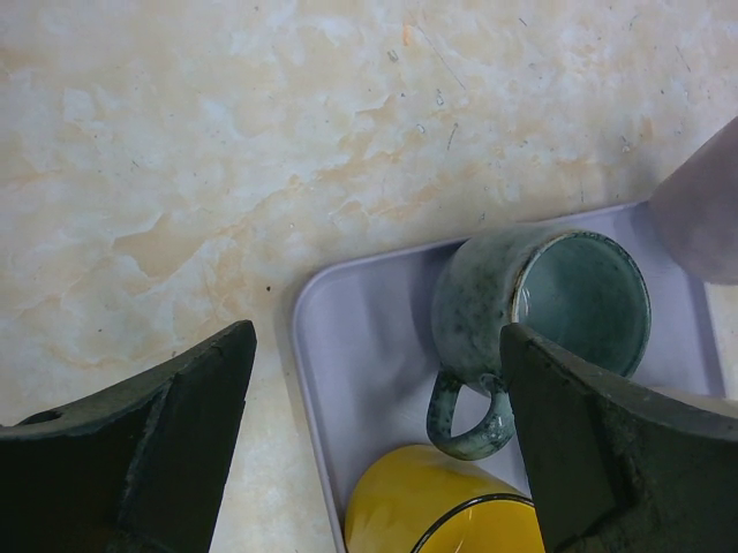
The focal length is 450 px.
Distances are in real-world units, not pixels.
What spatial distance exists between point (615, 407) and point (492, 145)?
0.805ft

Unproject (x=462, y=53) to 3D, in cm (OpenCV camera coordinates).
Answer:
(5.7, -14.6, 29.2)

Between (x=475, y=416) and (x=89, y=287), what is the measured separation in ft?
0.74

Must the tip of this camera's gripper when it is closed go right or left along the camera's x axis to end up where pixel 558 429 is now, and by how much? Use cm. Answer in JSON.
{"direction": "right", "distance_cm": 4.1}

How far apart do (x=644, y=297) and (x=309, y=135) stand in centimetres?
19.4

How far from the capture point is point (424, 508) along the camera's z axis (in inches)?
7.46

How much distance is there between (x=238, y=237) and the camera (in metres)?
0.24

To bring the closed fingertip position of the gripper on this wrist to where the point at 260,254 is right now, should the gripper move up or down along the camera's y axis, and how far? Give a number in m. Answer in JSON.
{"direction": "up", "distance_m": 0.032}

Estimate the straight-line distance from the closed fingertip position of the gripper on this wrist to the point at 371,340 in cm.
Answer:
11.2

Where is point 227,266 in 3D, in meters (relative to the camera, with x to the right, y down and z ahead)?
(-0.078, -0.006, 0.239)

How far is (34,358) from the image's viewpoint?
20.9 centimetres

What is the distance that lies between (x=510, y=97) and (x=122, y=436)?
11.90 inches

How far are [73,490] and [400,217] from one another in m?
0.23

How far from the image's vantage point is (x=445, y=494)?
0.19 meters

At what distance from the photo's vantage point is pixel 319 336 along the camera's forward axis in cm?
25.0

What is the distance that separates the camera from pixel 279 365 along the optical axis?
0.24 m

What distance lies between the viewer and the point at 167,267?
0.23 m

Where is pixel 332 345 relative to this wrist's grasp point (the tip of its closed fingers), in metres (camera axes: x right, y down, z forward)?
(-0.025, 0.019, 0.103)

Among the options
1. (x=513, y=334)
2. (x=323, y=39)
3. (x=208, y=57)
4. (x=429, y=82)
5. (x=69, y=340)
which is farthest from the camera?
(x=429, y=82)

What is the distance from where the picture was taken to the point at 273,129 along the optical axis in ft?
0.82

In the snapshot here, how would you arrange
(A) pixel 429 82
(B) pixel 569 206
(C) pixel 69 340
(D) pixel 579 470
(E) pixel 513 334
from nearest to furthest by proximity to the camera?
(D) pixel 579 470 → (E) pixel 513 334 → (C) pixel 69 340 → (A) pixel 429 82 → (B) pixel 569 206

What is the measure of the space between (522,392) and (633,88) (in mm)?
315

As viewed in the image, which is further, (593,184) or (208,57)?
(593,184)

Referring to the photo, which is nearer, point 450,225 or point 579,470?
point 579,470

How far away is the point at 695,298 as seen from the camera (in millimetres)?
341

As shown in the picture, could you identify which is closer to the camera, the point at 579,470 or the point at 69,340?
the point at 579,470

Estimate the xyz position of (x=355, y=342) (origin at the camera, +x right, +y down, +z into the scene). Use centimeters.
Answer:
(-1.1, 3.7, 25.6)
